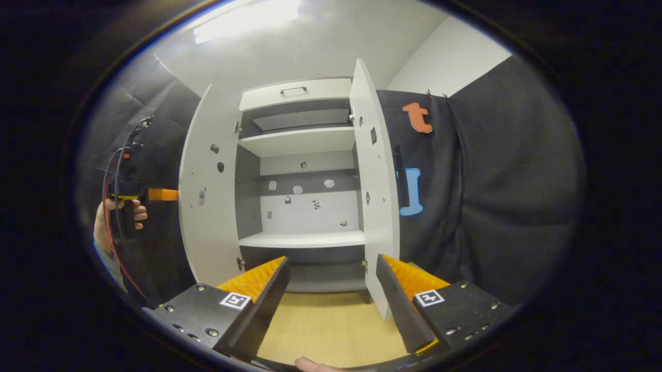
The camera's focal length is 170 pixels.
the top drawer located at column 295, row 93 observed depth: 57.0 centimetres
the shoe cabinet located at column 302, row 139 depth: 62.6 centimetres
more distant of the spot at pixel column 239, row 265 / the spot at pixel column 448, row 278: the spot at pixel column 448, row 278
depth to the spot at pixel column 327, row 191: 83.0 centimetres
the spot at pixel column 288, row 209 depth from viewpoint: 81.5 centimetres
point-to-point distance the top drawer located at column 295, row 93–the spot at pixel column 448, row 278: 161.8 centimetres
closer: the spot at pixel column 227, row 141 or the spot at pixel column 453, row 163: the spot at pixel column 227, row 141
